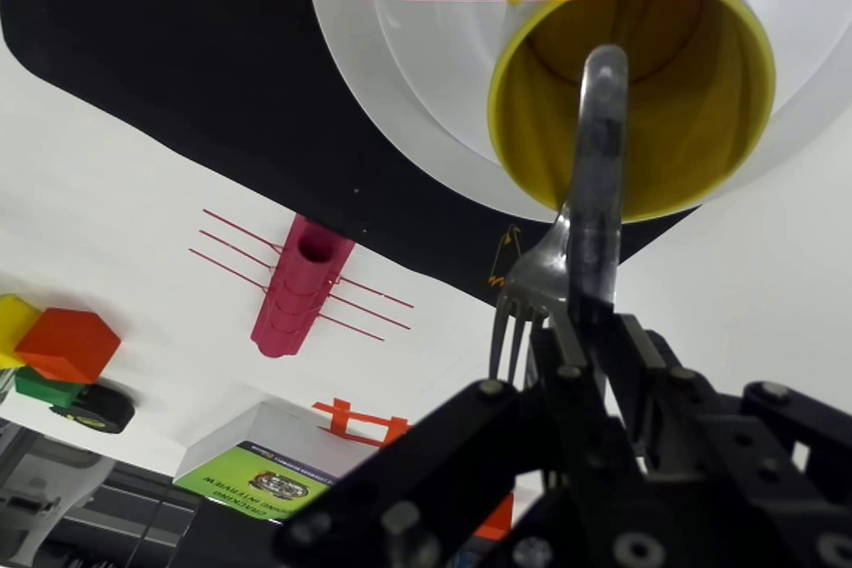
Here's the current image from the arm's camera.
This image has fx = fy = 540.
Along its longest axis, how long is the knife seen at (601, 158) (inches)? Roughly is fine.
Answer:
That's around 3 in.
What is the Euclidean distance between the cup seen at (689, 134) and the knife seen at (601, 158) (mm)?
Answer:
The distance is about 61 mm.
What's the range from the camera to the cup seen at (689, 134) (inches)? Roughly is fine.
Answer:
About 8 in from the camera.
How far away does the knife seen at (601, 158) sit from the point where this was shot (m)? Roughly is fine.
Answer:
Somewhere near 0.16 m.
